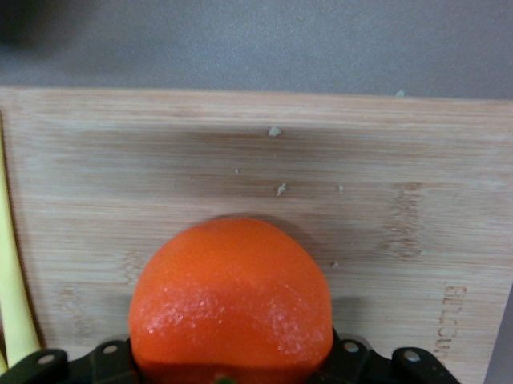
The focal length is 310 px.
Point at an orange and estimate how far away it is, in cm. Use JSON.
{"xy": [232, 303], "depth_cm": 9.7}
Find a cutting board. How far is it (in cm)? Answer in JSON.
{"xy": [394, 194], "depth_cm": 13.4}
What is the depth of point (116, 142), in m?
0.131
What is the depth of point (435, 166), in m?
0.130
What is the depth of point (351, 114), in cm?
12.6
